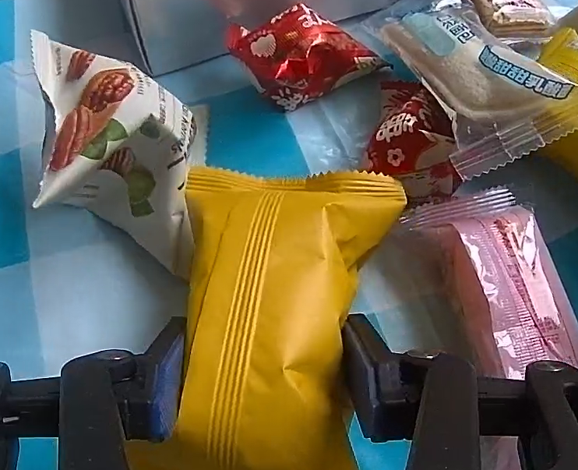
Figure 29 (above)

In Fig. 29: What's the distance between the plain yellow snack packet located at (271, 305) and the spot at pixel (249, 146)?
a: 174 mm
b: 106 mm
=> b: 106 mm
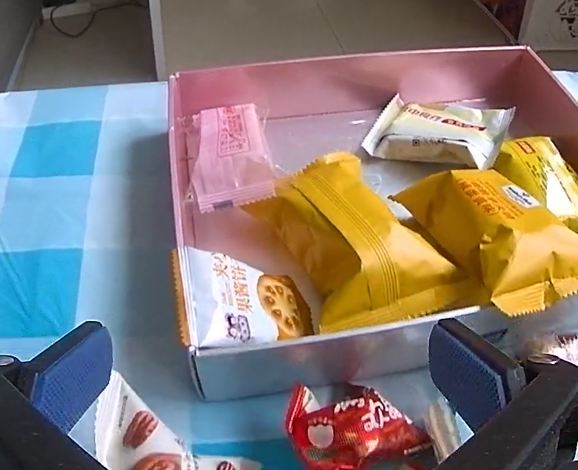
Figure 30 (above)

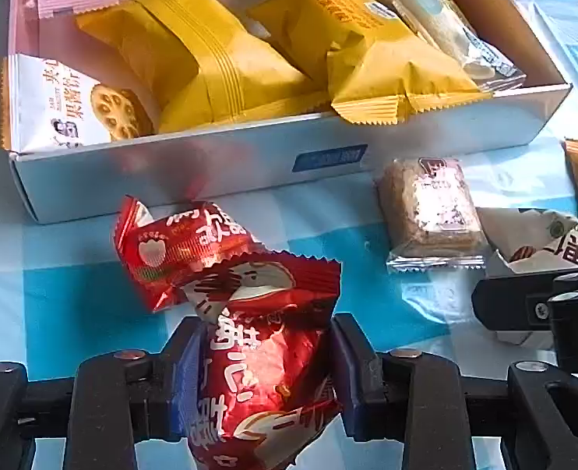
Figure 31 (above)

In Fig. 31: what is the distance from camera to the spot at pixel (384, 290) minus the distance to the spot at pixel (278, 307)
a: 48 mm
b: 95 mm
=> b: 95 mm
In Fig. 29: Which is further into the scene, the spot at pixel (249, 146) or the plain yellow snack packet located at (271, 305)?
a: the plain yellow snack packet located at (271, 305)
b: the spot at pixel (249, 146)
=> b: the spot at pixel (249, 146)
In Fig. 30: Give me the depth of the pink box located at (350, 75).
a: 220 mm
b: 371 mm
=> b: 371 mm
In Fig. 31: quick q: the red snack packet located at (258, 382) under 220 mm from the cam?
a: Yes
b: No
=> a: Yes
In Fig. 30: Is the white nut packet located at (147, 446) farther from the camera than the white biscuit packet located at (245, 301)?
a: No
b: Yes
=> a: No
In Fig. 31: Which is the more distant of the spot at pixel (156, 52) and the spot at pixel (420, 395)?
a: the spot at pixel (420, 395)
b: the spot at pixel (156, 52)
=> b: the spot at pixel (156, 52)
